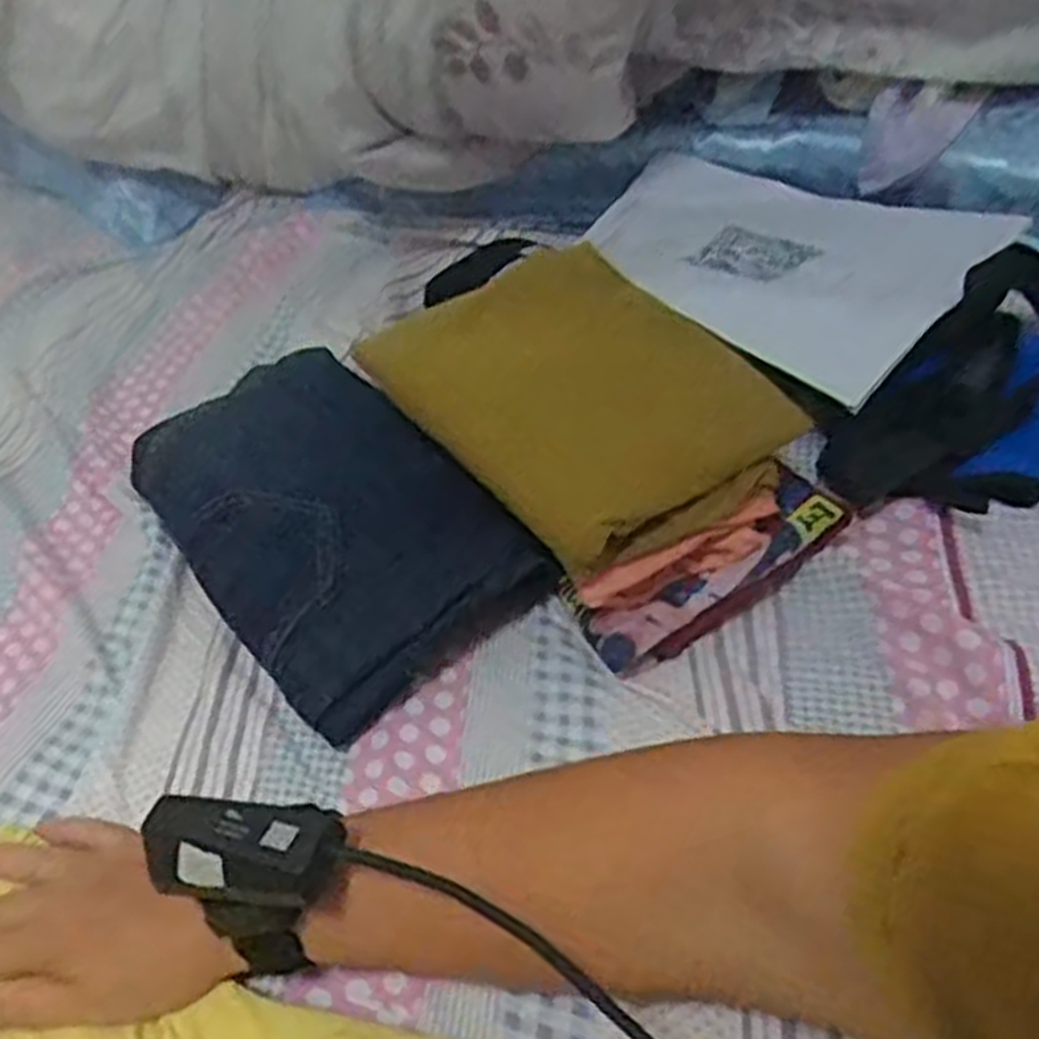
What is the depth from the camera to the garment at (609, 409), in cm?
55.8
